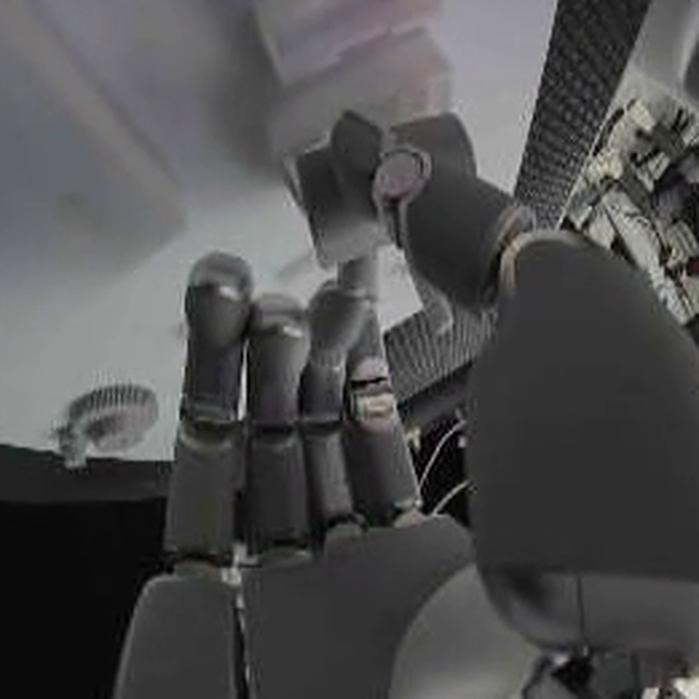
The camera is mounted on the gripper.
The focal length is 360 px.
Input: At what distance from the camera does the surface at 137,429 appear? (Unit: centimetres)
Output: Maybe 23.9 centimetres.
Input: Distance of the surface at 494,54 from the lens? (Unit: centimetres)
Output: Maybe 12.2 centimetres.
Input: farther from camera: the surface at 526,17 than the surface at 137,44?
Output: yes
Input: is the surface at 571,113 more distant from the lens than the surface at 325,12
Output: yes
Input: Can you tell how far the surface at 207,202 is from the camera? (Unit: centimetres)
Output: 13.6 centimetres or so.
Input: how far is it the surface at 207,202 to the surface at 137,429
(Unit: centimetres)
Output: Approximately 16.9 centimetres.
